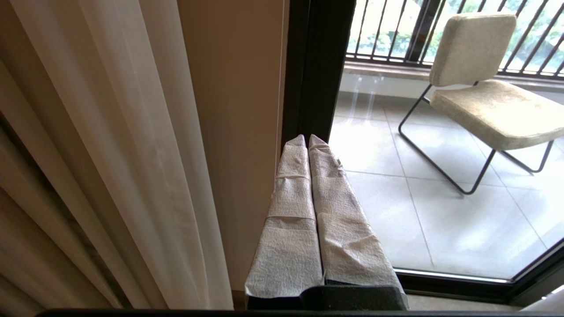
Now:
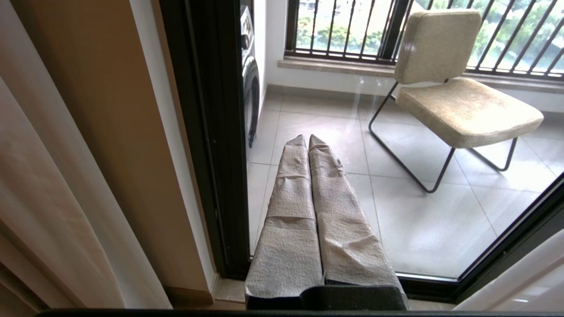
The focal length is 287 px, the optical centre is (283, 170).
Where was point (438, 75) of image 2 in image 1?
[471, 77]
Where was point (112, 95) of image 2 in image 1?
[236, 101]
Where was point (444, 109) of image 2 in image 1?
[483, 112]
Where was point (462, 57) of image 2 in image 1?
[496, 60]
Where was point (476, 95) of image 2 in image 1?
[511, 97]
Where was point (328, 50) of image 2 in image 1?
[356, 52]
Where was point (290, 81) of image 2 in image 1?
hidden
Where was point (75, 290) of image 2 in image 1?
[165, 295]
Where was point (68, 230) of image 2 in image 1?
[178, 235]
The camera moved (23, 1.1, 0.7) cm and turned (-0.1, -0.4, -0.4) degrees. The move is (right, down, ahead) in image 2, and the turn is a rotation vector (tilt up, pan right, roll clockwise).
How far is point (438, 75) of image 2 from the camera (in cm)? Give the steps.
Same point in image 1: (471, 77)
Lens distortion: small
With the camera's turn undone = (471, 77) rotated by (0.1, 0.4, 0.4) degrees = (475, 77)
Disparity in x = 475 - 438 = 37 px
Pixels from centre = 475 - 283 = 192 px
Depth = (focal length × move right - pixels from centre × move ahead) / disparity = (287 × 23 - 192 × 0.7) / 37 = (6601 - 134.4) / 37 = 6466.6 / 37 = 174.8 cm
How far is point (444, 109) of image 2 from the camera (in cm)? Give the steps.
Same point in image 1: (483, 112)
Lens distortion: small
With the camera's turn undone = (483, 112) rotated by (0.1, 0.4, 0.4) degrees = (486, 113)
Disparity in x = 486 - 444 = 42 px
Pixels from centre = 486 - 283 = 203 px
Depth = (focal length × move right - pixels from centre × move ahead) / disparity = (287 × 23 - 203 × 0.7) / 42 = (6601 - 142.1) / 42 = 6458.9 / 42 = 153.8 cm
